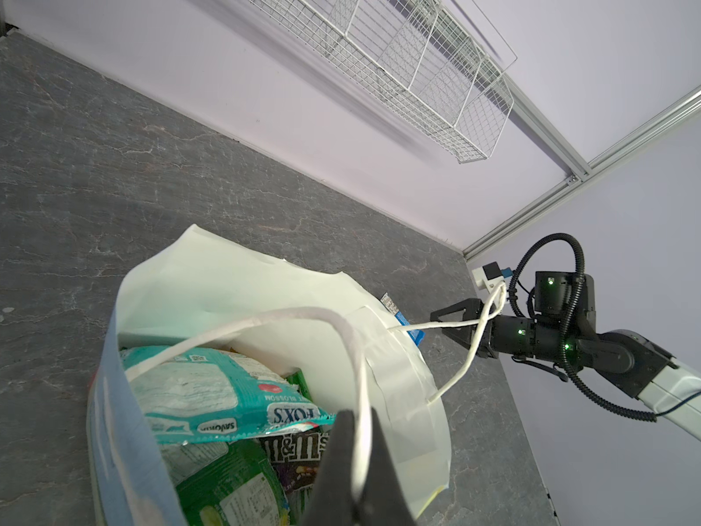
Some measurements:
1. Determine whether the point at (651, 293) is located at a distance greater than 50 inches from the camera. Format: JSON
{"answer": false}
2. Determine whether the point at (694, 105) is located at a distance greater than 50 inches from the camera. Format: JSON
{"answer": false}
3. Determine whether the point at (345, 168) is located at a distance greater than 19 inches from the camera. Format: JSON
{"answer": true}
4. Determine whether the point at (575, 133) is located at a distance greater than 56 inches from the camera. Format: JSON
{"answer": false}
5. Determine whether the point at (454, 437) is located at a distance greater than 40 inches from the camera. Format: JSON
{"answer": false}
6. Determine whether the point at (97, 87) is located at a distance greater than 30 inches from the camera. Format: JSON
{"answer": false}
